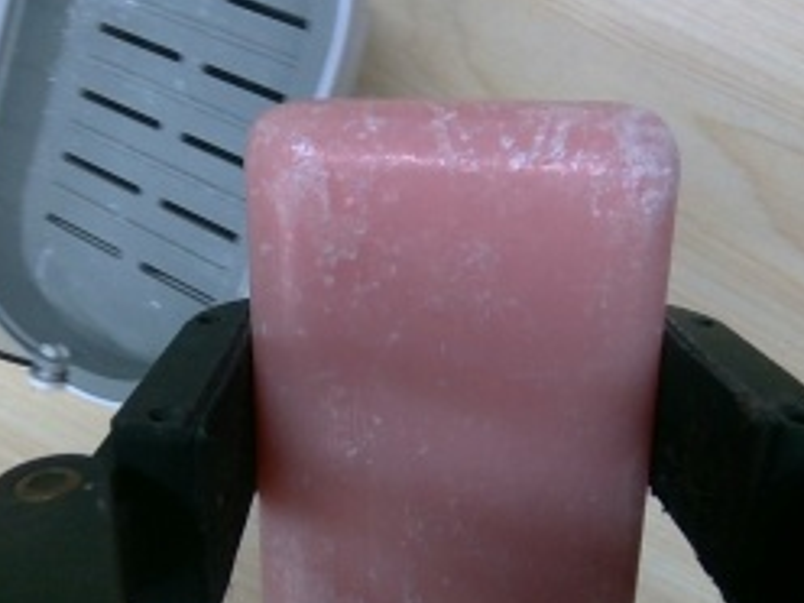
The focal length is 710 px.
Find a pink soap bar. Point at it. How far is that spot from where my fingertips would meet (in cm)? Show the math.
Where the fingertips would meet: pixel (443, 348), depth ~ 11.2 cm
Pink soap bar: pixel (461, 222), depth ~ 7.4 cm
Ahead = object depth - fingertip depth = 7.4 - 11.2 = -3.8 cm
Right of the fingertips ~ -0.1 cm
Down from the fingertips ~ -1.5 cm
Straight-line distance = sqrt(ahead**2 + right**2 + down**2) = sqrt((-3.8)**2 + (-0.1)**2 + (-1.5)**2) = 4.1 cm
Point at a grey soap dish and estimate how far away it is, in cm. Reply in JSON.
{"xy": [118, 34], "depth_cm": 17.1}
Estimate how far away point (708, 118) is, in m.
0.19
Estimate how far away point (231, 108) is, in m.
0.16
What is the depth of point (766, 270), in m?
0.19
